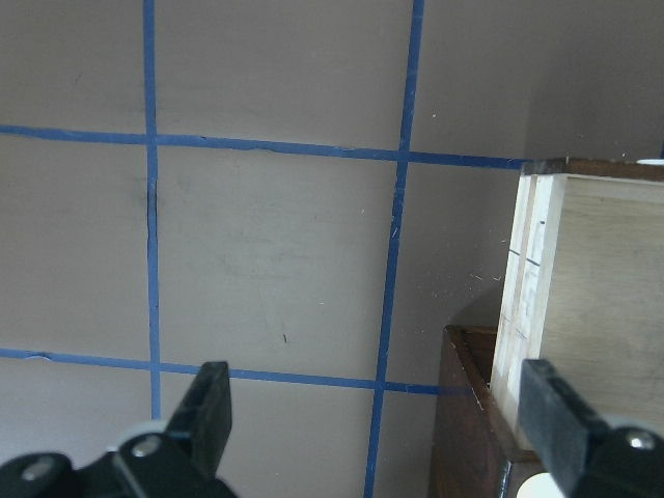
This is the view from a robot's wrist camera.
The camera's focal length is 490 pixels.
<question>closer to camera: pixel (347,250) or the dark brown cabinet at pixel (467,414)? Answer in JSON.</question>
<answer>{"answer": "dark brown cabinet at pixel (467,414)"}</answer>
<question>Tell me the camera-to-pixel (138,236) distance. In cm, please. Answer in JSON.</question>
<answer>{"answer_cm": 48.5}</answer>
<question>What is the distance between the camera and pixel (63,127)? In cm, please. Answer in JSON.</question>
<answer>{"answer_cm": 46.4}</answer>
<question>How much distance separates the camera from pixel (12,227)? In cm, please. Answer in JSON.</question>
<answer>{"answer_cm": 48.9}</answer>
